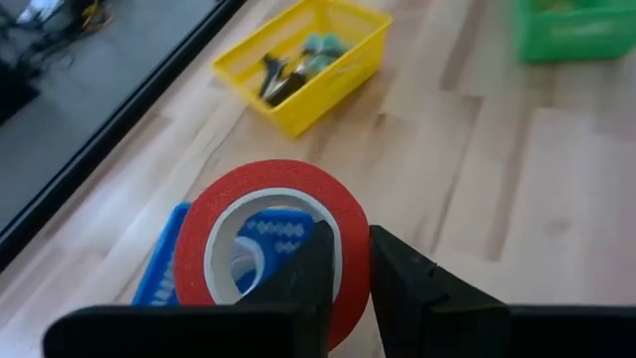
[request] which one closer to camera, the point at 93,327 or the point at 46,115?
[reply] the point at 93,327
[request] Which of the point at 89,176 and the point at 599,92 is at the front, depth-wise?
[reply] the point at 599,92
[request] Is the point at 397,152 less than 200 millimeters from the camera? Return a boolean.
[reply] false
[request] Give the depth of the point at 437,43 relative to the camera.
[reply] 401 millimeters
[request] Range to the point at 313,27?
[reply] 391 millimeters
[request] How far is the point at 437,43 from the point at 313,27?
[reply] 156 millimeters
